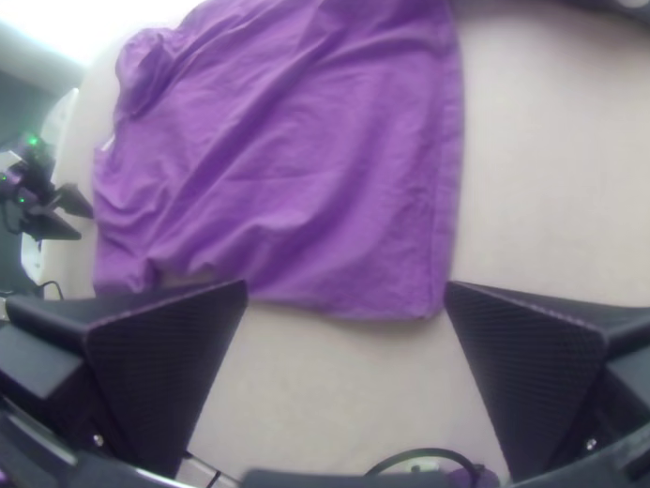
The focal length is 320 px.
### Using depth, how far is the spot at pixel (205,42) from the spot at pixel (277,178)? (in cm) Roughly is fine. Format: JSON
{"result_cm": 25}

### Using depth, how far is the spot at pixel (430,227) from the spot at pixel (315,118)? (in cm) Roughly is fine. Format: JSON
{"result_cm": 14}

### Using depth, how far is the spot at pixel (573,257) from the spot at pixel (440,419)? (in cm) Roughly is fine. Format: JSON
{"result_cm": 16}

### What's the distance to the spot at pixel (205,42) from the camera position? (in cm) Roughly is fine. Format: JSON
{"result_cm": 35}

